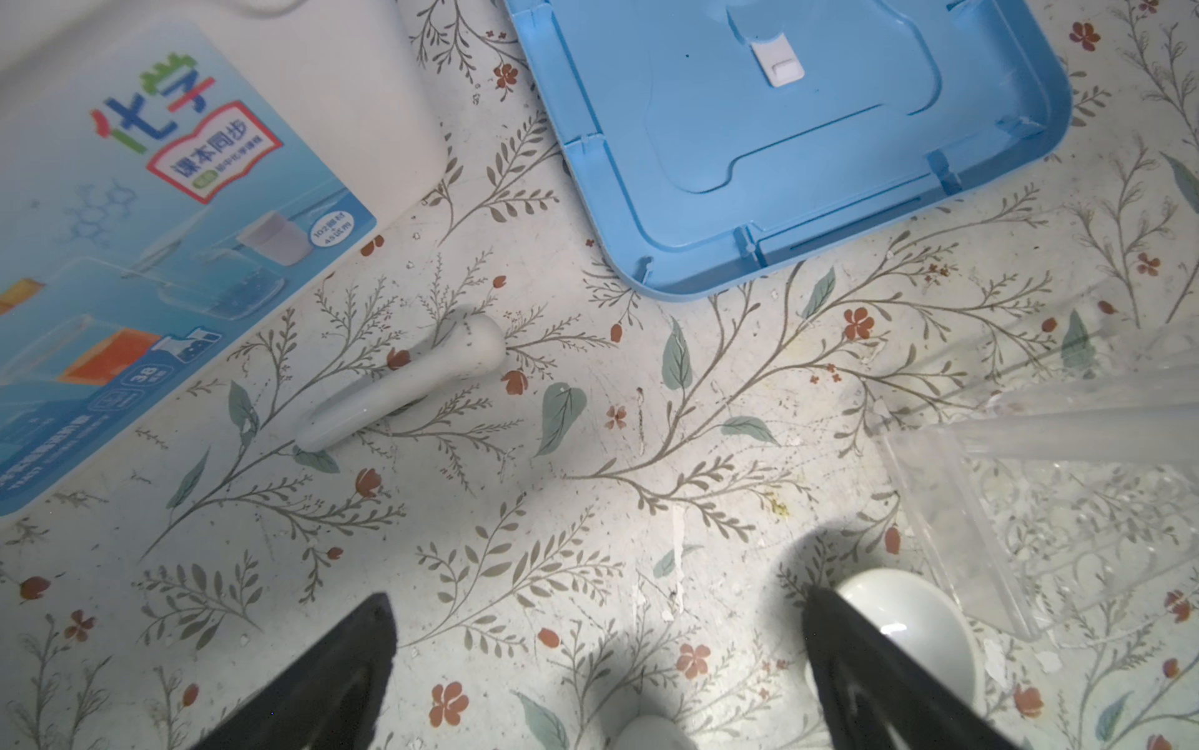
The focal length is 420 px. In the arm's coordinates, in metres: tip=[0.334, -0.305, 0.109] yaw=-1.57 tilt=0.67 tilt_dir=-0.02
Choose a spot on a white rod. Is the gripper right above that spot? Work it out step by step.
White rod: at (403, 384)
Spot straight below the gripper: (593, 544)
Offset right in the picture ≈ -0.082 m
Offset up in the picture ≈ 0.065 m
Picture right, in the arm's axes = (cos(yaw), sin(yaw)) = (cos(-1.57), sin(-1.57)) = (0.001, -1.000)
Picture up, in the arm's axes = (-sin(yaw), cos(yaw)) = (1.000, 0.001)
Move = offset right × picture right + offset up × picture up = -0.082 × (0.001, -1.000) + 0.065 × (1.000, 0.001) = (0.065, 0.082) m
New position = tip + move = (0.334, -0.305) + (0.065, 0.082) = (0.399, -0.223) m
Length of the move = √(0.065² + 0.082²) = 0.105 m
Lined up (within 0.02 m)? 0.105 ≥ 0.02, so no
